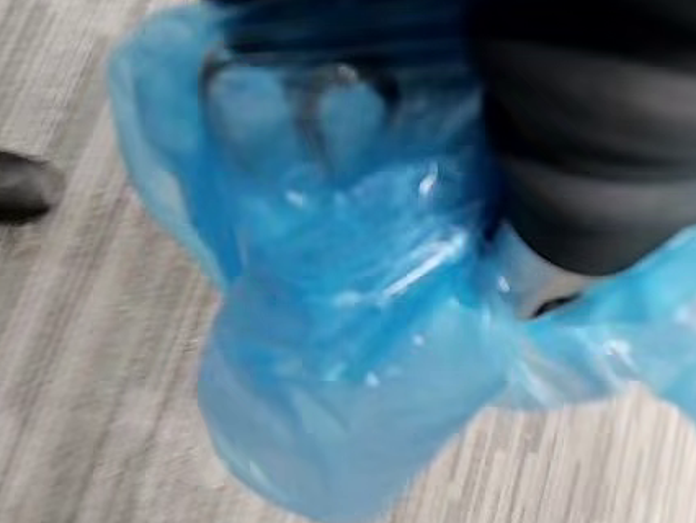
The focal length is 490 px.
From where this photo was taken, how far away is the surface at (134, 322)?
[1] 58.3 cm [2] 40.6 cm
[1] 58.3 cm

Tell me the distance from the viewpoint to the surface at (87, 334).
[1] 56.3 cm [2] 123.2 cm
[1] 56.3 cm

Could you check which is nearer to the camera, the surface at (48, 71) or the surface at (428, 500)?
[1] the surface at (428, 500) [2] the surface at (48, 71)
[2] the surface at (48, 71)

